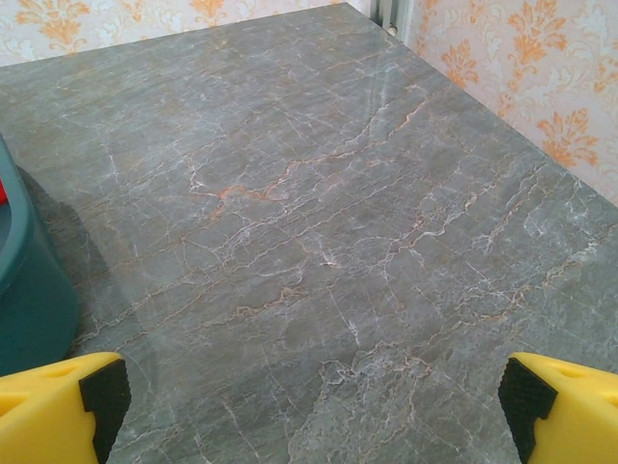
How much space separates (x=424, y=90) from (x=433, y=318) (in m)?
0.206

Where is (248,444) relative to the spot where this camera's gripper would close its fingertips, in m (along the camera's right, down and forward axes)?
(-0.025, 0.047, 0.050)

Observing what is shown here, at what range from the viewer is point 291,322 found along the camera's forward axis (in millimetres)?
176

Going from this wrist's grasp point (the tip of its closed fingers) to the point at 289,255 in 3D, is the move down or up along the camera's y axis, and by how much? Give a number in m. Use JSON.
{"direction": "up", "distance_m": 0.021}

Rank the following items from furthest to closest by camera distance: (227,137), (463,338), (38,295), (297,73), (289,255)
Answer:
(297,73)
(227,137)
(289,255)
(463,338)
(38,295)

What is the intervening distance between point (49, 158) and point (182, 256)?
145 millimetres

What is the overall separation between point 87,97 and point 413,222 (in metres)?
0.287

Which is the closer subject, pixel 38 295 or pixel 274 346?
pixel 38 295

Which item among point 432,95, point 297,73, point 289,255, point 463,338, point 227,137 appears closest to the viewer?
point 463,338

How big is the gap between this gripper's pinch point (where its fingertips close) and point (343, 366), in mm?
73

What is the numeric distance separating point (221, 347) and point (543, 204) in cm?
19.5

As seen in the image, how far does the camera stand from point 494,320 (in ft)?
0.569

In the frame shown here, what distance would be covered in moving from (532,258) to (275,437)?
0.153 m

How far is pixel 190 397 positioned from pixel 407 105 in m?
0.248

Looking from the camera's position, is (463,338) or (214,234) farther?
(214,234)

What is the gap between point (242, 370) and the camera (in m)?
0.162

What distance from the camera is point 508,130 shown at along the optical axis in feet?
0.881

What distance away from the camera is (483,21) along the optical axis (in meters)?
0.344

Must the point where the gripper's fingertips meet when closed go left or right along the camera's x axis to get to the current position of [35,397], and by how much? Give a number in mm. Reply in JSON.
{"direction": "left", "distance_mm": 50}

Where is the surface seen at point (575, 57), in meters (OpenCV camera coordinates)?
(0.194, -0.126, 0.276)

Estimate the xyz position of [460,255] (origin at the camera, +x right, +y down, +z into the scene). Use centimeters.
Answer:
(7.7, 1.4, 19.8)

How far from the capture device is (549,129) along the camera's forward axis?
12.36 inches

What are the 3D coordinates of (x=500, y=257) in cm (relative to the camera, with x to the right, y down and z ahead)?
(9.8, 1.5, 19.6)

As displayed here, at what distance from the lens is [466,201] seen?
0.224 meters

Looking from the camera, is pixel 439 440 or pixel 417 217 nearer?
pixel 439 440

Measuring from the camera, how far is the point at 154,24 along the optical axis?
0.383 m

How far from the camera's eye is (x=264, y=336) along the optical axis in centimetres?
17.2
